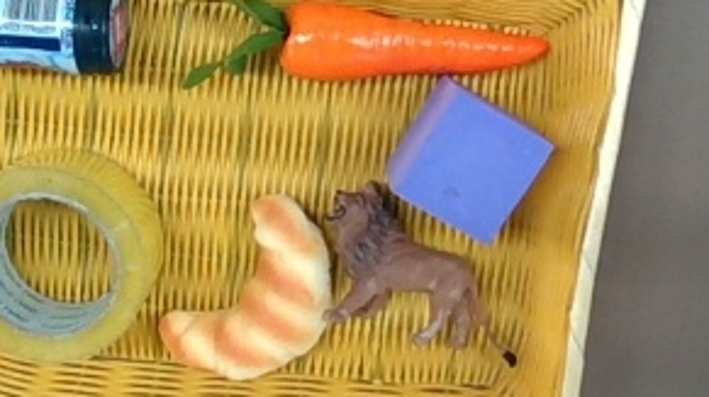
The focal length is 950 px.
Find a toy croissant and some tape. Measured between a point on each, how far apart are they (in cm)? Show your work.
Toy croissant: pixel (276, 320), depth ≈ 53.4 cm
Tape: pixel (20, 320), depth ≈ 52.8 cm
Difference across the image ≈ 14.3 cm
Depth difference = 53.4 − 52.8 = 0.6 cm
Total distance = √(difference across the image² + depth difference²) = √(14.3² + 0.6²) = 14.3 cm
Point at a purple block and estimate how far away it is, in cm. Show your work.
Position in the image: (466, 161)
Opposite edges: (410, 128), (520, 196)
Apparent size = √((520 − 410)² + (196 − 128)²) = 129 px
True size ≈ 6.7 cm
Depth = focal length × true size ÷ apparent size = 950 × 6.7 ÷ 129 = 49.3 cm
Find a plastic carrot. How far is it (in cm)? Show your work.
Position in the image: (325, 40)
Opposite edges: (260, 24), (544, 41)
Apparent size = √((544 − 260)² + (41 − 24)²) = 285 px
True size ≈ 15.4 cm
Depth = focal length × true size ÷ apparent size = 950 × 15.4 ÷ 285 = 51.3 cm
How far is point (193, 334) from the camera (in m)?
0.549
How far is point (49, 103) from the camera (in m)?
0.538
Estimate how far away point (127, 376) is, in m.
0.570
